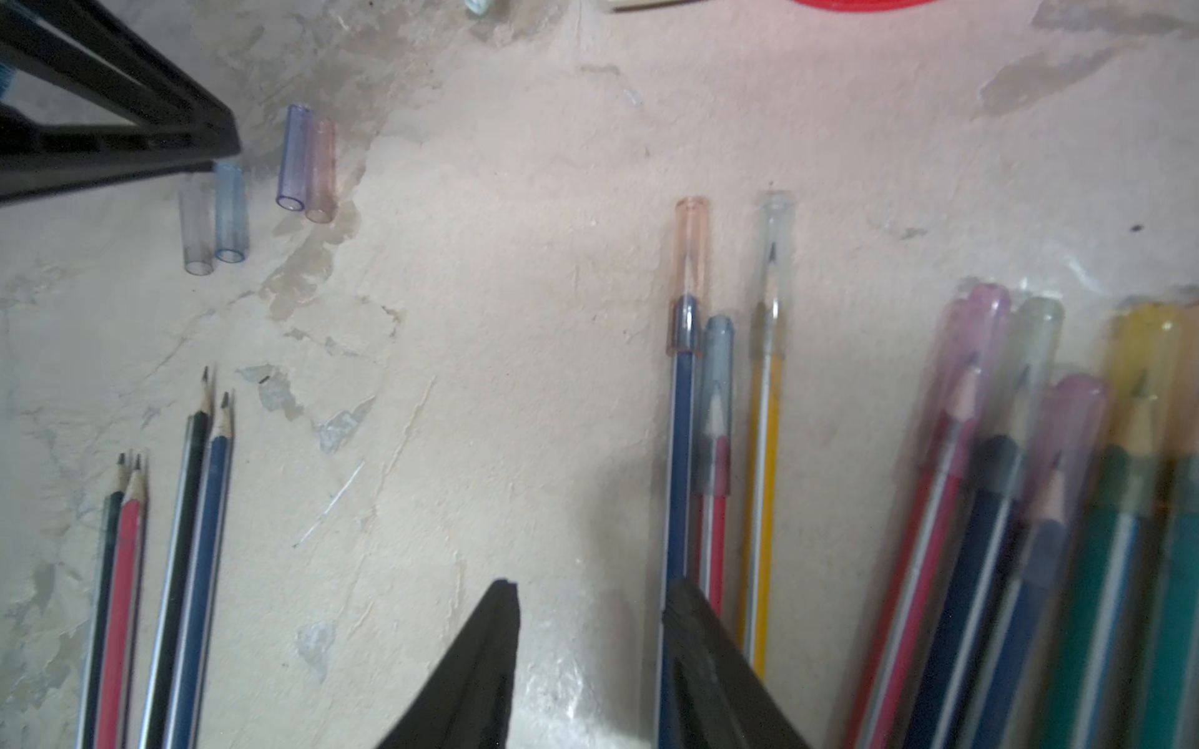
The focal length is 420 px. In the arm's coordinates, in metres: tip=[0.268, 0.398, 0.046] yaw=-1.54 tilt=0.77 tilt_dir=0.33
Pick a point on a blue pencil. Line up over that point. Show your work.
Blue pencil: pixel (206, 547)
Where the gripper would land: (623, 584)
Gap right in the image: about -0.166 m
Gap up in the image: about 0.003 m
Image right, in the arm's axes = (cos(yaw), sin(yaw)) = (cos(-1.54), sin(-1.54)) = (0.031, -1.000)
Image up, in the arm's axes = (-sin(yaw), cos(yaw)) = (1.000, 0.031)
Move = gap right * image right + gap up * image up = -0.166 * (0.031, -1.000) + 0.003 * (1.000, 0.031) = (-0.002, 0.166) m
New position = tip + move = (0.268, 0.398) + (-0.002, 0.166) = (0.266, 0.564) m
Length of the move = sqrt((-0.002)^2 + 0.166^2) = 0.166 m
Lined up to begin with (within 0.02 m)? 0.166 >= 0.02, so no
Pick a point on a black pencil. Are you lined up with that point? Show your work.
Black pencil: pixel (202, 419)
Where the gripper would land: (623, 584)
Gap right in the image: about -0.180 m
Gap up in the image: about 0.050 m
Image right, in the arm's axes = (cos(yaw), sin(yaw)) = (cos(-1.54), sin(-1.54)) = (0.031, -1.000)
Image up, in the arm's axes = (-sin(yaw), cos(yaw)) = (1.000, 0.031)
Move = gap right * image right + gap up * image up = -0.180 * (0.031, -1.000) + 0.050 * (1.000, 0.031) = (0.044, 0.182) m
New position = tip + move = (0.268, 0.398) + (0.044, 0.182) = (0.312, 0.580) m
Length of the move = sqrt(0.044^2 + 0.182^2) = 0.187 m
Lined up (within 0.02 m)? 0.187 >= 0.02, so no
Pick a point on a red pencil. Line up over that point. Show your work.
Red pencil: pixel (127, 568)
Where the gripper would land: (623, 584)
Gap right in the image: about -0.207 m
Gap up in the image: about -0.007 m (measured parallel to the ground, though from here the point appears above the landing spot)
Image right, in the arm's axes = (cos(yaw), sin(yaw)) = (cos(-1.54), sin(-1.54)) = (0.031, -1.000)
Image up, in the arm's axes = (-sin(yaw), cos(yaw)) = (1.000, 0.031)
Move = gap right * image right + gap up * image up = -0.207 * (0.031, -1.000) + (-0.007) * (1.000, 0.031) = (-0.013, 0.207) m
New position = tip + move = (0.268, 0.398) + (-0.013, 0.207) = (0.255, 0.605) m
Length of the move = sqrt((-0.013)^2 + 0.207^2) = 0.207 m
Lined up to begin with (within 0.02 m)? 0.207 >= 0.02, so no
